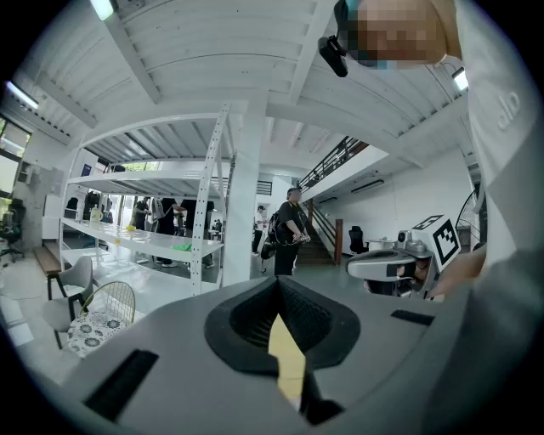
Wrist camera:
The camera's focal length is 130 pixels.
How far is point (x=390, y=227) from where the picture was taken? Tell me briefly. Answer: 2.66m from the camera.
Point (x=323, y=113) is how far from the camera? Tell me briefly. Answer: I'd estimate 1.37m.
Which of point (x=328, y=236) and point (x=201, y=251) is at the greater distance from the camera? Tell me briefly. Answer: Point (x=328, y=236), it's more distant.
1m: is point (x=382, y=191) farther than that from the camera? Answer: Yes.
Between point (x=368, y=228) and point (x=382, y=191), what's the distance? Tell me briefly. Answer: Around 1.16m, point to point.
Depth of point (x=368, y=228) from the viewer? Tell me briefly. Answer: Maybe 3.37m.
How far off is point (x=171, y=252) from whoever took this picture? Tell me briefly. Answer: Its depth is about 0.56m.
